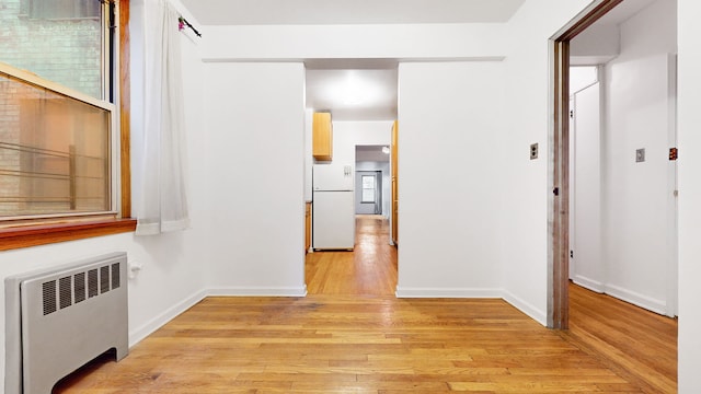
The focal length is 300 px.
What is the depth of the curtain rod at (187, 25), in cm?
217.6
